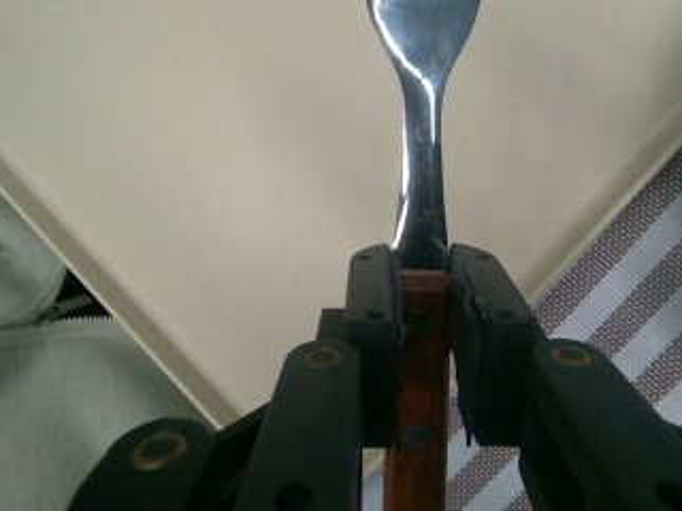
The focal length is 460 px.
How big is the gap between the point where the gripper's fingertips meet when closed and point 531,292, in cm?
8.8

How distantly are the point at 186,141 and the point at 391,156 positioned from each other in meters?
0.100

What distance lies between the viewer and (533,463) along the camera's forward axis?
6.8cm

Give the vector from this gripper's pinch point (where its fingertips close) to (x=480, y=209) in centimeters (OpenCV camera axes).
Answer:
(3.9, -2.5, 7.5)

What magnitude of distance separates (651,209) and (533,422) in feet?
0.462

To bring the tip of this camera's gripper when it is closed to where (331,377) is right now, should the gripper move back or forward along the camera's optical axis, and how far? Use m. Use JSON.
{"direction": "back", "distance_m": 0.046}

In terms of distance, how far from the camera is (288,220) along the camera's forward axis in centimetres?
21.2

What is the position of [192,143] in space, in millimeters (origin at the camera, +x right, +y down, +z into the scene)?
(-70, -53, 227)

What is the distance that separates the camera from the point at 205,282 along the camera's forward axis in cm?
22.5

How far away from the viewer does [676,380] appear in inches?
6.48

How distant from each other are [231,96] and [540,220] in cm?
15.0

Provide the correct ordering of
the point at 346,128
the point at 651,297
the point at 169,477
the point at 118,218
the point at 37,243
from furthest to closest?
the point at 37,243, the point at 118,218, the point at 346,128, the point at 651,297, the point at 169,477

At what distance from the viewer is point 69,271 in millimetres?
278

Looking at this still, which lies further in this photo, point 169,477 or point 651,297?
point 651,297

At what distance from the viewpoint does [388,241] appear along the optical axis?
7.81 inches

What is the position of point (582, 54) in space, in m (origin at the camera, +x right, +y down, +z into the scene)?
(0.095, -0.079, 0.174)

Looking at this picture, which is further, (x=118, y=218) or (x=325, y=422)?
(x=118, y=218)

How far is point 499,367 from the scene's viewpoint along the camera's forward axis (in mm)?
71

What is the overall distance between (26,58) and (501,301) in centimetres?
28.6

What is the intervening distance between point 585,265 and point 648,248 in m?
0.024

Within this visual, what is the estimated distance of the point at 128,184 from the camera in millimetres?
236

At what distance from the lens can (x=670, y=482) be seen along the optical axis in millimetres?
44

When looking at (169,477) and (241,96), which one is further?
(241,96)

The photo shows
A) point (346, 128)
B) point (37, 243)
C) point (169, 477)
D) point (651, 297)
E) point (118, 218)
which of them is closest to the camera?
point (169, 477)

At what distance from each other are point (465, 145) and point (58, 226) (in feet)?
0.657

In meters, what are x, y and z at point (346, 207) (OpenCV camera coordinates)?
(0.003, -0.021, 0.204)

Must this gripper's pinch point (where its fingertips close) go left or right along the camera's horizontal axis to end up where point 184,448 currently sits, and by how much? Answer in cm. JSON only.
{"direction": "left", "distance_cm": 3.7}
